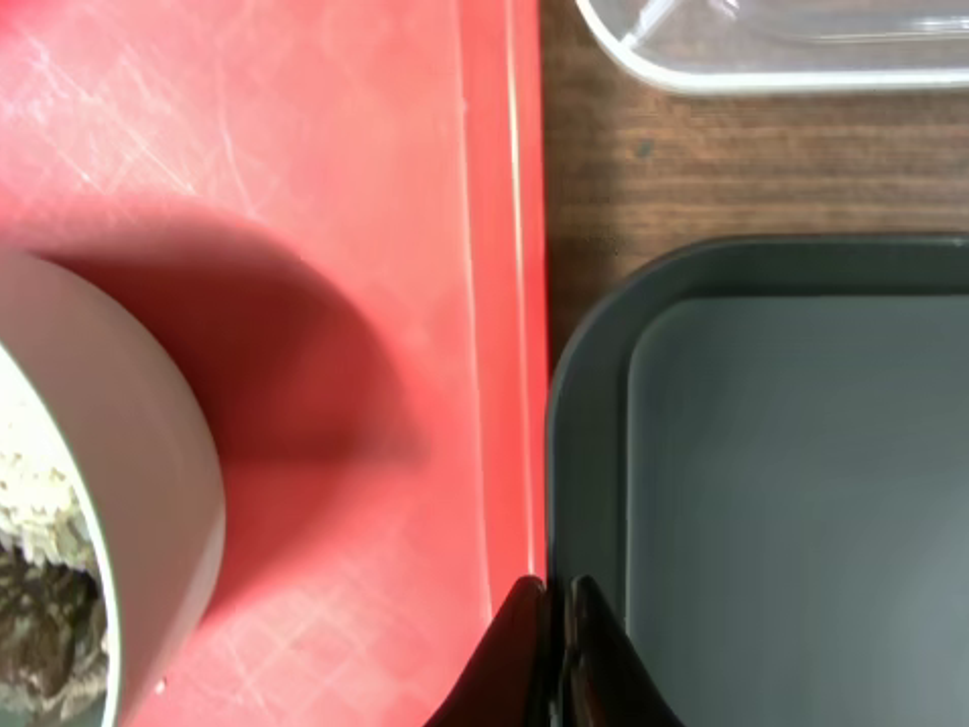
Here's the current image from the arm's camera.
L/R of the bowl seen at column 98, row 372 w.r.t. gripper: left
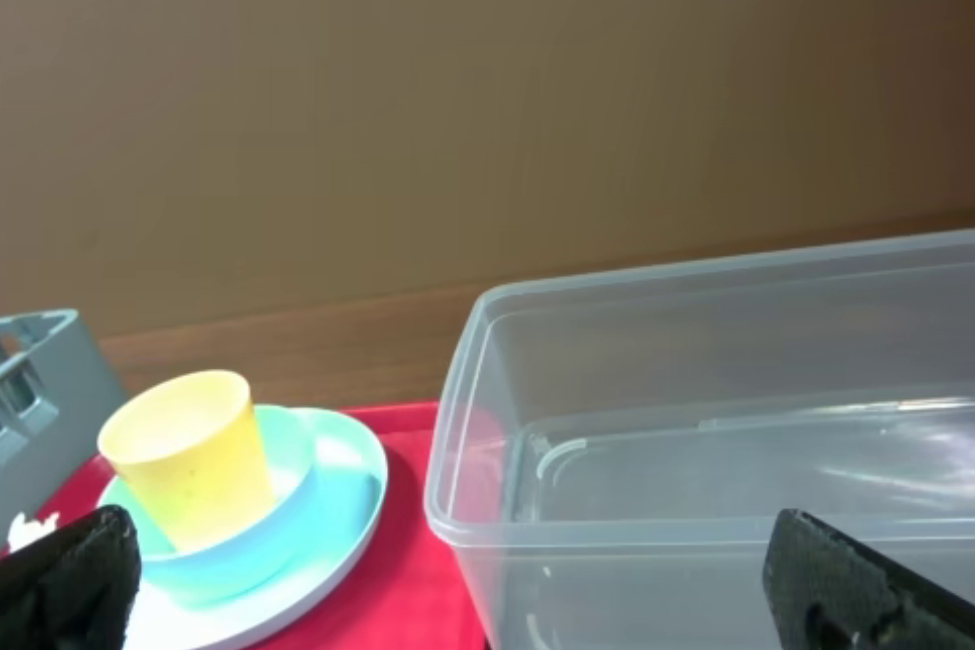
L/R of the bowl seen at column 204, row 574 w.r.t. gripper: left
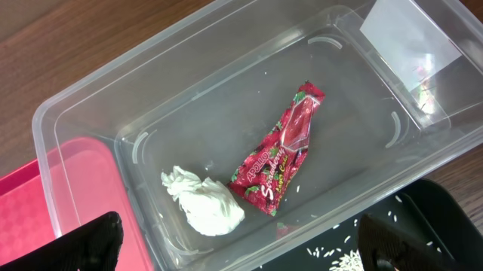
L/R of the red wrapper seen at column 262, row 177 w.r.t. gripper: right
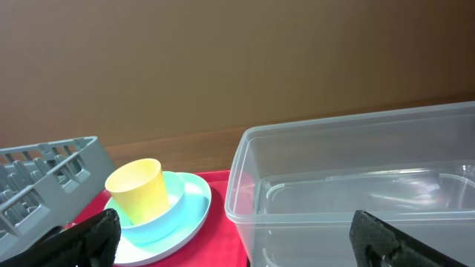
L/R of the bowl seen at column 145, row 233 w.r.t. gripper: left
